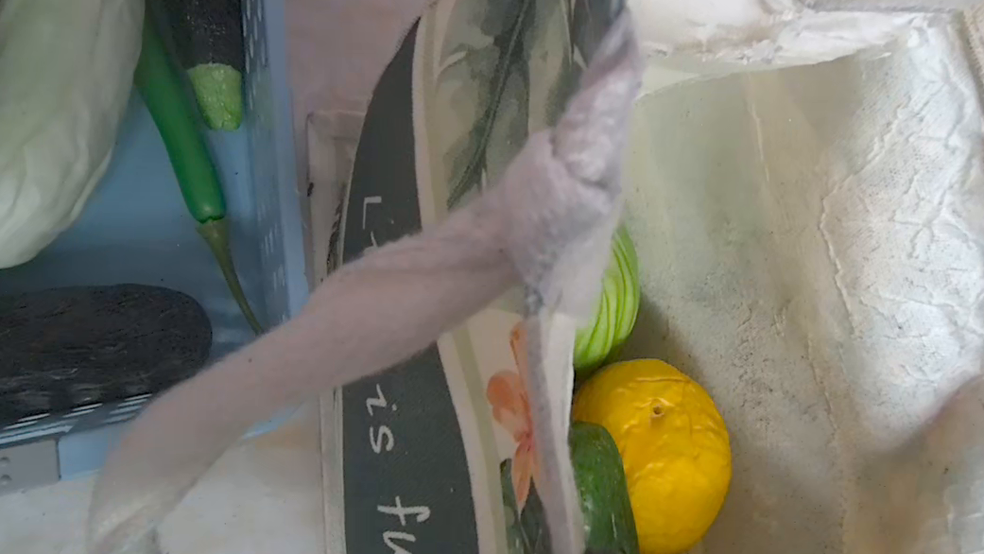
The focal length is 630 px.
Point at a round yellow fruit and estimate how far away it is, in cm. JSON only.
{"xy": [655, 409], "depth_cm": 25.2}
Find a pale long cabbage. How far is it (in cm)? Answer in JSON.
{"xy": [57, 43], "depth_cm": 20.8}
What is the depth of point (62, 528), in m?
0.230
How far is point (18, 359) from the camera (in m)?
0.203
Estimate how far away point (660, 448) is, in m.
0.247
